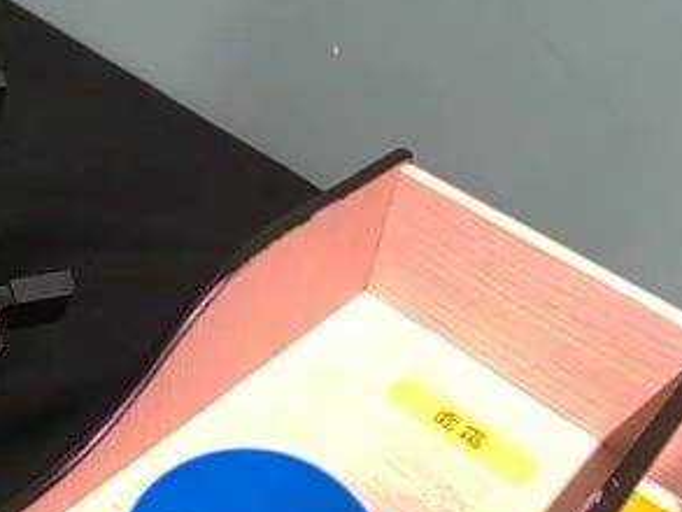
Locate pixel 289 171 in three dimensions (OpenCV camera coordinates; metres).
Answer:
(-0.031, -0.049, 0.534)

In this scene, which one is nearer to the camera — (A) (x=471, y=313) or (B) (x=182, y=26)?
(A) (x=471, y=313)

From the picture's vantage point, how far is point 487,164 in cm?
46.2

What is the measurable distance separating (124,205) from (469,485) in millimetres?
275

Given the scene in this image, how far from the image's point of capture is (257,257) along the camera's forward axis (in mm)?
251

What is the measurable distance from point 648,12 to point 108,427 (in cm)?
27.7

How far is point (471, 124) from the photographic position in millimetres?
458

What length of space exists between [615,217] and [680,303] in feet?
0.16

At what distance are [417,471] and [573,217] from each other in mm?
210

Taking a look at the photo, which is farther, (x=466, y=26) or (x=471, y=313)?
(x=466, y=26)

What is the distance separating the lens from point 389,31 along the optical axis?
464 millimetres

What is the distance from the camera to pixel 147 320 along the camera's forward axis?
1.366 ft

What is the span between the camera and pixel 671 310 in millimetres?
270

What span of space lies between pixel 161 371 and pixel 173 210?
0.834 feet

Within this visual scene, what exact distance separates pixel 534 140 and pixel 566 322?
0.17m

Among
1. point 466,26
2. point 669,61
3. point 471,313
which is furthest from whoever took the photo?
point 466,26

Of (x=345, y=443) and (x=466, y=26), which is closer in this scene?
(x=345, y=443)

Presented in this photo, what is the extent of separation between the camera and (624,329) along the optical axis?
275 mm

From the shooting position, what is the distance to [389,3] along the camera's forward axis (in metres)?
0.46

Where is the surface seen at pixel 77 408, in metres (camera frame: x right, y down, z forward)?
(-0.109, 0.063, 0.368)

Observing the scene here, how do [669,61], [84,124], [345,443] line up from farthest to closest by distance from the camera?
[84,124]
[669,61]
[345,443]

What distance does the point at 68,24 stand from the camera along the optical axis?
0.62 meters

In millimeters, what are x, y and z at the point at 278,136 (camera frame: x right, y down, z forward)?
(-38, -70, 541)
